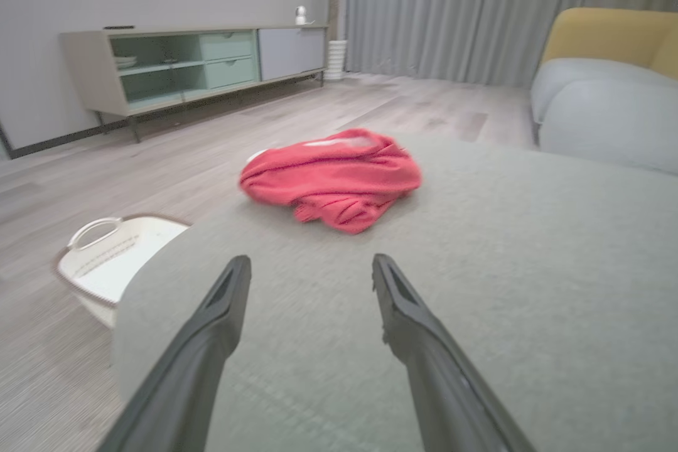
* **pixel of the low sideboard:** 191,66
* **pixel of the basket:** 109,260
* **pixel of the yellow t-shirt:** yellow t-shirt not found
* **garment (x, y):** 336,176
